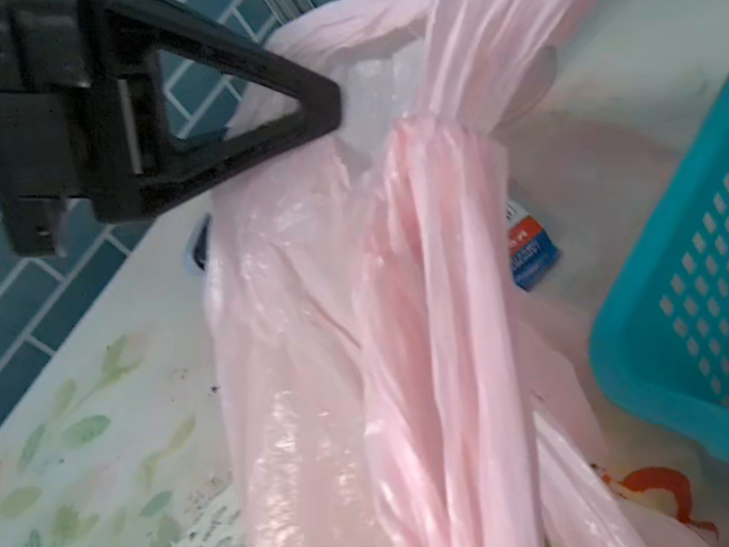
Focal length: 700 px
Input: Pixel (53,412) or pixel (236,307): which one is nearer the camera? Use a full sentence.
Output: Between pixel (53,412) and pixel (236,307), the one that comes first in depth is pixel (236,307).
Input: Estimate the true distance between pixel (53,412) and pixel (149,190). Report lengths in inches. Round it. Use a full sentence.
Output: A straight line from pixel (53,412) to pixel (149,190) would be 19 in long.
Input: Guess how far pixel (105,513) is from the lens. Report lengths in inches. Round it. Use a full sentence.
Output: From the lens, pixel (105,513) is about 22 in away.
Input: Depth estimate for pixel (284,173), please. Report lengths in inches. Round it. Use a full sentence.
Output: The camera is separated from pixel (284,173) by 11 in.
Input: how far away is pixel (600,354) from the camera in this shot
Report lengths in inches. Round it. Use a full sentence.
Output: The camera sees pixel (600,354) at a depth of 10 in.
